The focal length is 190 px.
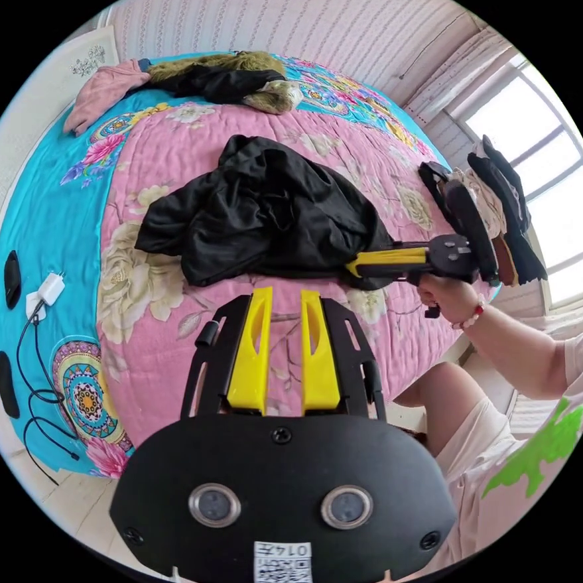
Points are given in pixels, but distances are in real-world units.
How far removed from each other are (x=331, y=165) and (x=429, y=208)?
0.450 metres

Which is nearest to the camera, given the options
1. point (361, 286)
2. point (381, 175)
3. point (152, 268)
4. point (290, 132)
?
point (152, 268)

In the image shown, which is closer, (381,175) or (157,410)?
(157,410)

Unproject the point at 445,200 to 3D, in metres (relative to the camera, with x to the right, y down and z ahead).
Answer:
(0.655, -0.381, 0.570)

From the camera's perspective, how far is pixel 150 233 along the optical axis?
0.708 feet

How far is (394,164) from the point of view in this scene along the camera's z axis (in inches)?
21.41

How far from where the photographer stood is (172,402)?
0.624ft

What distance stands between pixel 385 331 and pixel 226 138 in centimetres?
54.6

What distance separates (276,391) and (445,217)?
891mm

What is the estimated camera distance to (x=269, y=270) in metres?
0.275

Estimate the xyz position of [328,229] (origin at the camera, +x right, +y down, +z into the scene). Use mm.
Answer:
(53, -87, 252)

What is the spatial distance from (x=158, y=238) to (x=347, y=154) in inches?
21.49

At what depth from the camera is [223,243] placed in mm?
232

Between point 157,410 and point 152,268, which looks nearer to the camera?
point 157,410

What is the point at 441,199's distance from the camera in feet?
1.899

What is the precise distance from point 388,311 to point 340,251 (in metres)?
0.180

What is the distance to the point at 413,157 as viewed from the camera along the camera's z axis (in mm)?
662

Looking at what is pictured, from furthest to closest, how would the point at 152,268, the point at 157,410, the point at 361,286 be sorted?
the point at 361,286, the point at 152,268, the point at 157,410

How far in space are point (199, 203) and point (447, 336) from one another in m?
0.668

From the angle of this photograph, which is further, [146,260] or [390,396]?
[390,396]

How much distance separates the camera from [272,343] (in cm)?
25.6

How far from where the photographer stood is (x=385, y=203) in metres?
0.462

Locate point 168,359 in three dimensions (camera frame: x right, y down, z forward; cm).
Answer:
(-16.0, 9.0, 20.3)
